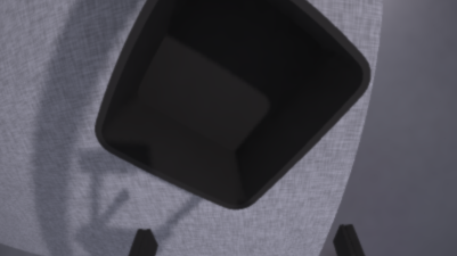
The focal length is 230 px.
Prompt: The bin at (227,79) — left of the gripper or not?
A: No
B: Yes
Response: B

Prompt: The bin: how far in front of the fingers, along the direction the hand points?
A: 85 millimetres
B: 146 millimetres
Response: B

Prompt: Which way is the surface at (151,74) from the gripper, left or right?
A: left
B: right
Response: A

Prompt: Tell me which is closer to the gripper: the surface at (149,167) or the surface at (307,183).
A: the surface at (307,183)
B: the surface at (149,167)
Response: B

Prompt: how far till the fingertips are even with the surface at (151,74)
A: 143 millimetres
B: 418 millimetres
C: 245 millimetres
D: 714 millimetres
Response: A

